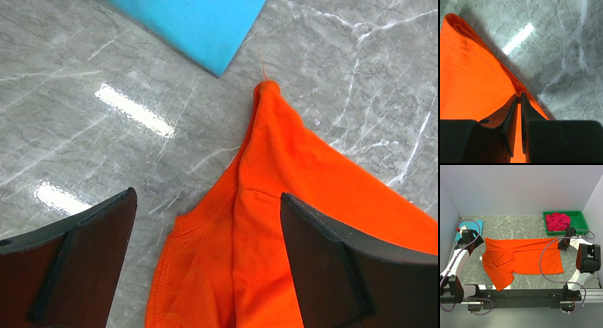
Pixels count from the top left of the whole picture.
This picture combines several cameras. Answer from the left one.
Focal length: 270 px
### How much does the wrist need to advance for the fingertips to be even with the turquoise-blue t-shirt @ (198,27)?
About 173 mm.

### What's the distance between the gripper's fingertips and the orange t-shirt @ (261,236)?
About 159 mm.

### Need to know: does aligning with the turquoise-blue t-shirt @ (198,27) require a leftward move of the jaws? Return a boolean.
True

